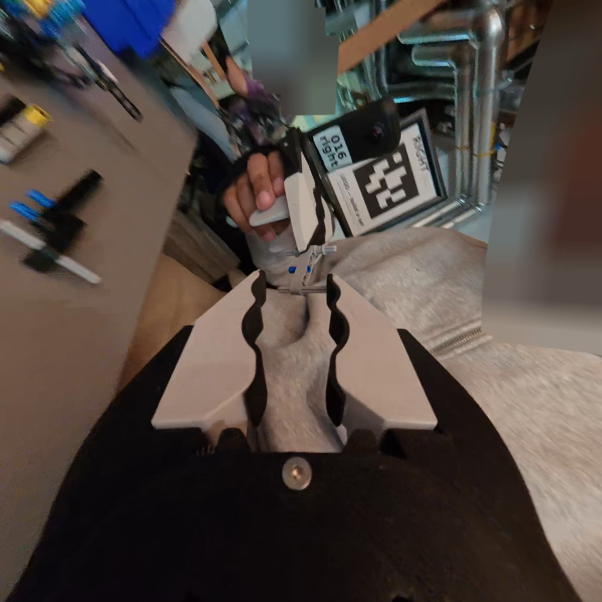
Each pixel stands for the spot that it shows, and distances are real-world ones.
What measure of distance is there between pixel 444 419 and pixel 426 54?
347.3 centimetres

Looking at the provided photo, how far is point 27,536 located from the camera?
8.0 centimetres

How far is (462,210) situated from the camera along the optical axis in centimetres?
283.4

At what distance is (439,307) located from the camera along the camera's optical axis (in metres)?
0.26

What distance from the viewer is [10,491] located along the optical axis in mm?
81

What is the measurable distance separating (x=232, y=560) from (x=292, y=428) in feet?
0.56

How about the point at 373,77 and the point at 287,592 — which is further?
the point at 373,77

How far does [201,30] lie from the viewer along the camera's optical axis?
0.37 m

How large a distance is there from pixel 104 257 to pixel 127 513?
0.526ft

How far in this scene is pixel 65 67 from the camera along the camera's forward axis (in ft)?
0.71

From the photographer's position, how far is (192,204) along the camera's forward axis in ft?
6.82

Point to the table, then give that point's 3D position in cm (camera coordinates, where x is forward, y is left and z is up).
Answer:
(97, 325), at (13.4, 10.7, -1.3)

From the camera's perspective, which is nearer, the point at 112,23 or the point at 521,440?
the point at 521,440

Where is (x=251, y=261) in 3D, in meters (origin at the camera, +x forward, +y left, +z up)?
(0.384, 0.075, 0.060)

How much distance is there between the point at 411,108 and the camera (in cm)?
357.4

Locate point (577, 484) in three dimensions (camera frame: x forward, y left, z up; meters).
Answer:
(0.167, -0.183, -0.121)

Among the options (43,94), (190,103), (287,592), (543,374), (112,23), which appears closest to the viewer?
(287,592)

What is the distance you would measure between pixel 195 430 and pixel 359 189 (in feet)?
2.56
